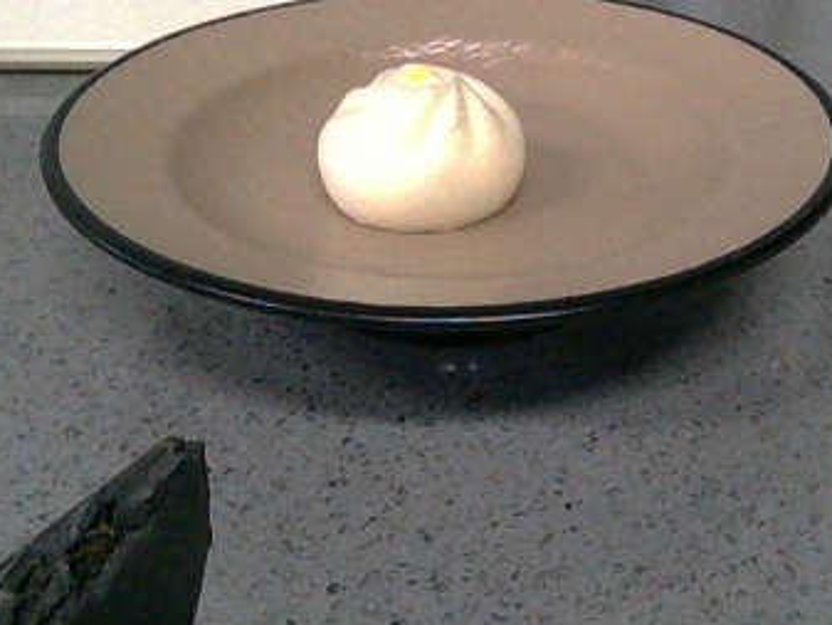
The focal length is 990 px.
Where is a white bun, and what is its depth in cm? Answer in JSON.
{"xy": [423, 149], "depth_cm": 25.7}
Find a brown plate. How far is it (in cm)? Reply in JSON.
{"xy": [653, 139], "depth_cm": 31.7}
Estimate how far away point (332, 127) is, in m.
0.27
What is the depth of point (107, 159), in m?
0.26
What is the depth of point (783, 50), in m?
0.47
